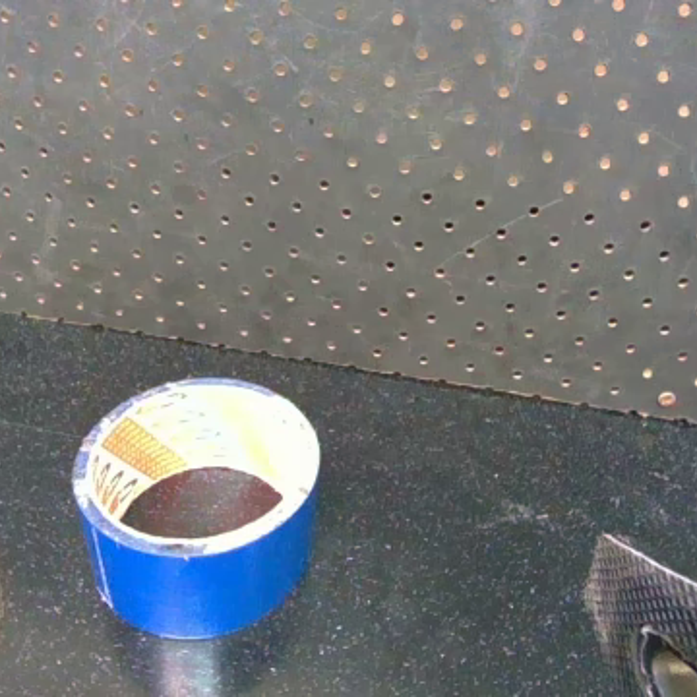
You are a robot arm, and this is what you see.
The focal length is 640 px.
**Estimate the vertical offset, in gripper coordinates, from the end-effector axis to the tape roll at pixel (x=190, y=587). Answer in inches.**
down 3.6 inches

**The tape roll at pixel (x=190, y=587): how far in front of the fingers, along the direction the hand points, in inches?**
about 2.9 inches

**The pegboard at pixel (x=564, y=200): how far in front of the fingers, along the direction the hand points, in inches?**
about 8.7 inches

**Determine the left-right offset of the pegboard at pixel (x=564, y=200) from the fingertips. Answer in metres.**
right 0.120 metres

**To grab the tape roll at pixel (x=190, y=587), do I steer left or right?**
left

